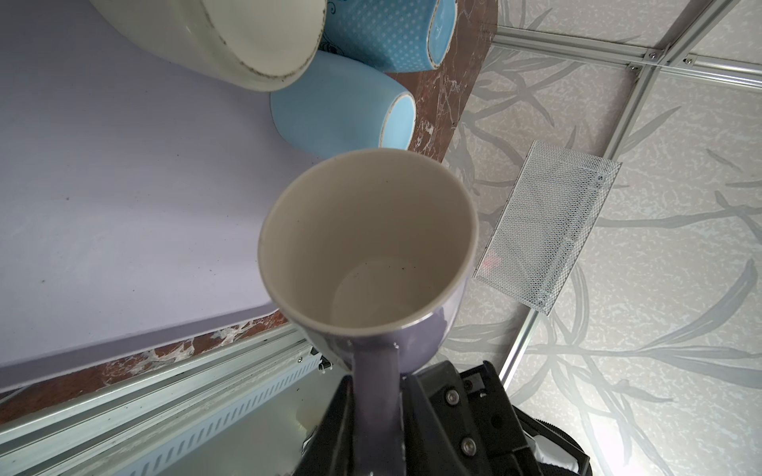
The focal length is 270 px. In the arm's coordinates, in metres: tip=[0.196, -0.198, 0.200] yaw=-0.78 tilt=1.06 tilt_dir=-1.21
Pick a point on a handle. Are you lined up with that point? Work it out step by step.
Handle: pixel (379, 440)
Where the gripper would land if it went straight down: (109, 197)
Gap right in the picture: about -0.013 m (as if seen from straight overhead; perspective puts the point's pixel right of the landing spot)
Gap up in the picture: about 0.014 m (as if seen from straight overhead; perspective puts the point's pixel below the landing spot)
Picture right, in the arm's axes = (cos(yaw), sin(yaw)) = (cos(-0.78), sin(-0.78)) = (0.711, -0.703)
Picture up, in the arm's axes = (-sin(yaw), cos(yaw)) = (0.703, 0.711)
Move = gap right * picture right + gap up * picture up = -0.013 * (0.711, -0.703) + 0.014 * (0.703, 0.711) = (0.001, 0.019) m
Target = tip + move = (0.196, -0.198) + (0.001, 0.019) = (0.197, -0.179) m
Length of the move = sqrt(0.001^2 + 0.019^2) = 0.019 m
Lined up (within 0.02 m)? 0.019 < 0.02, so yes
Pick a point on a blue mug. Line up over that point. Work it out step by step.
Blue mug: pixel (395, 35)
Where the gripper would land if it went straight down: (109, 197)
Gap right in the picture: about 0.191 m
Gap up in the picture: about 0.050 m
Picture right, in the arm's axes = (cos(yaw), sin(yaw)) = (cos(-0.78), sin(-0.78)) = (0.711, -0.703)
Picture up, in the arm's axes = (-sin(yaw), cos(yaw)) = (0.703, 0.711)
Move = gap right * picture right + gap up * picture up = 0.191 * (0.711, -0.703) + 0.050 * (0.703, 0.711) = (0.171, -0.099) m
Target = tip + move = (0.196, -0.198) + (0.171, -0.099) = (0.367, -0.297) m
Length of the move = sqrt(0.171^2 + (-0.099)^2) = 0.198 m
Lined up to begin with (within 0.02 m)? 0.198 >= 0.02, so no
